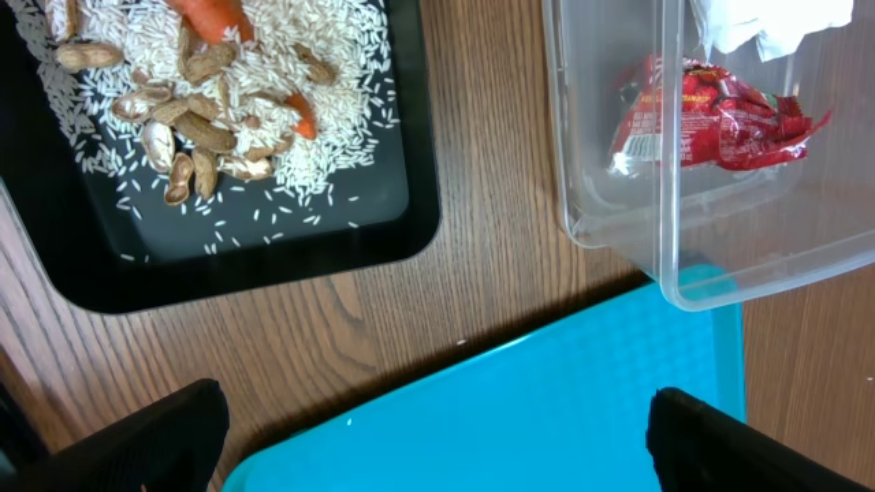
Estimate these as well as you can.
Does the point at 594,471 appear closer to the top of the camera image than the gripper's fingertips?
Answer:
No.
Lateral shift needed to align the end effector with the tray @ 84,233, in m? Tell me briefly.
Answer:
Maybe 0.182 metres left.
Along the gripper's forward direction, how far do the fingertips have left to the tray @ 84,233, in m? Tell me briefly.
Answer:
About 0.134 metres, forward only.
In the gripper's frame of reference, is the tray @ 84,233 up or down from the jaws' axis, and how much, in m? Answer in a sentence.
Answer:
It's 0.020 metres down in the gripper's frame.
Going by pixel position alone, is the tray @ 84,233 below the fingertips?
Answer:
No.
